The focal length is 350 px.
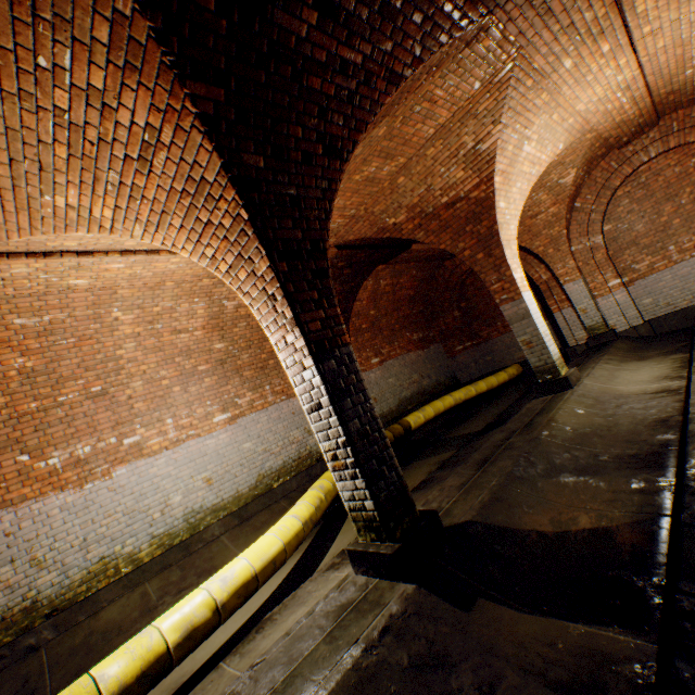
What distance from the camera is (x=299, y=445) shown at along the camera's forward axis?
8.14 meters

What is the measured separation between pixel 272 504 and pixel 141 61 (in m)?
7.00

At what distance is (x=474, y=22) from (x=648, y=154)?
7778 millimetres

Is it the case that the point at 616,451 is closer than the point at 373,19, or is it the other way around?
the point at 373,19

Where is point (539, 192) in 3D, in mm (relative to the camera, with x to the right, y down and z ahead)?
(4792, -3869, 8688)

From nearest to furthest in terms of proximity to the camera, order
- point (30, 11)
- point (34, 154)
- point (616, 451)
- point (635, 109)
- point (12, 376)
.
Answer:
point (30, 11)
point (34, 154)
point (616, 451)
point (12, 376)
point (635, 109)

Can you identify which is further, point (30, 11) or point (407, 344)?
point (407, 344)

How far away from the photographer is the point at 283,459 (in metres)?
7.79

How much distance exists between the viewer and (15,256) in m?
3.86

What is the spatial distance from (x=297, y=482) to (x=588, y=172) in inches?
409

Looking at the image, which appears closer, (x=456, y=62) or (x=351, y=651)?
(x=351, y=651)

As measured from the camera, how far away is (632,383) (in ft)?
19.2

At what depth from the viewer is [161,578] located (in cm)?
553

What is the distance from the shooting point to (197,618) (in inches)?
128

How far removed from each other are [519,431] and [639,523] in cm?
227

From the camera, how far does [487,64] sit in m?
4.12

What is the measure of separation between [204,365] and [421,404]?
684cm

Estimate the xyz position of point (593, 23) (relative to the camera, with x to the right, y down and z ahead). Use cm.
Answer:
(285, -376, 403)

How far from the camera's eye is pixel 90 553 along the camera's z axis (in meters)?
5.35

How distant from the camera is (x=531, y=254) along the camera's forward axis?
10375 millimetres

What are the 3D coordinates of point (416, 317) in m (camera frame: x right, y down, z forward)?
(2.49, -1.08, 12.57)

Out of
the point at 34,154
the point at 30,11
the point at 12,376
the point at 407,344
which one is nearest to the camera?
the point at 30,11

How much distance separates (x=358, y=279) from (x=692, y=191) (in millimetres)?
8100
